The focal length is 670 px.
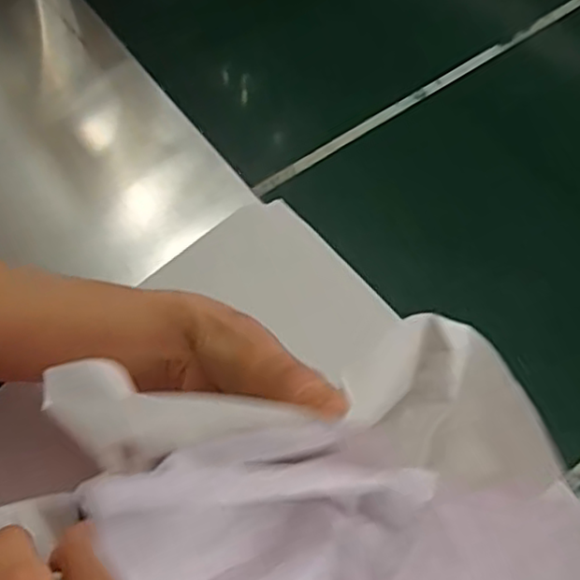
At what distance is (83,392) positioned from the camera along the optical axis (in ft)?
0.771

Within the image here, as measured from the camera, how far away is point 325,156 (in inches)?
25.15

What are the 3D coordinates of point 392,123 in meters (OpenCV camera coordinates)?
(0.094, -0.163, 0.670)

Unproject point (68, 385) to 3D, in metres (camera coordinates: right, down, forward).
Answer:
(-0.083, 0.035, 0.241)

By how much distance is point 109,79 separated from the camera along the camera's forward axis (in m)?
0.888

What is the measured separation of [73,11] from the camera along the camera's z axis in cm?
74.5

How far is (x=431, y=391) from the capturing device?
268 millimetres

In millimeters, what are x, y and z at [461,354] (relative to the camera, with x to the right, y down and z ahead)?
(61, 22, 270)

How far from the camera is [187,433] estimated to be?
212 mm

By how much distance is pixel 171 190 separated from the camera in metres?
1.343

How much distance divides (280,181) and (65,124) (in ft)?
1.353

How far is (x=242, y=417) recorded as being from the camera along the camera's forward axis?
0.215 meters

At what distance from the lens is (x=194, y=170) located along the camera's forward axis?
51.75 inches
